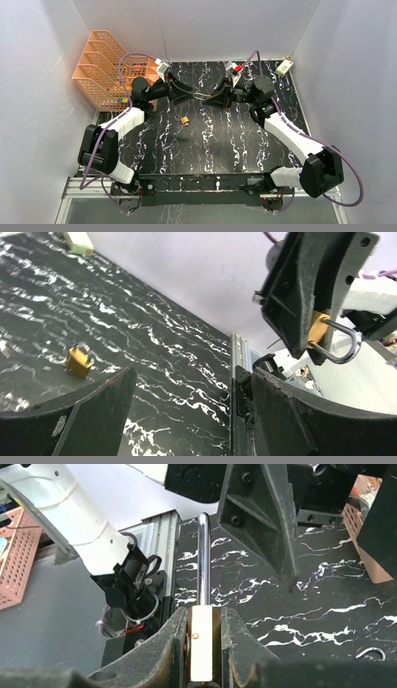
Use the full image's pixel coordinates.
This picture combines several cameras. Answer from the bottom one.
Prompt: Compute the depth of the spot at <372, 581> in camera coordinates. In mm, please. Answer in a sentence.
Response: Measured from the camera, the spot at <372, 581> is 491 mm away.

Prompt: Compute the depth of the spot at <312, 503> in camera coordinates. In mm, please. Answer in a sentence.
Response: Measured from the camera, the spot at <312, 503> is 254 mm away.

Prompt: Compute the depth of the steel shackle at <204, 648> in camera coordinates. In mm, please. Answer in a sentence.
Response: Measured from the camera, the steel shackle at <204, 648> is 112 mm away.

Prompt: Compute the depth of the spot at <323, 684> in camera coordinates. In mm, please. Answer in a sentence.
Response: Measured from the camera, the spot at <323, 684> is 32 mm away.

